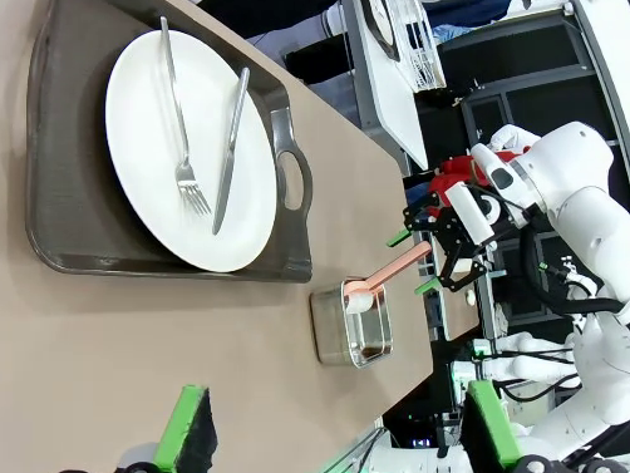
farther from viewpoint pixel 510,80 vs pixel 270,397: pixel 510,80
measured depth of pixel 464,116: 5.0 meters
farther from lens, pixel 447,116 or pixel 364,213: pixel 447,116
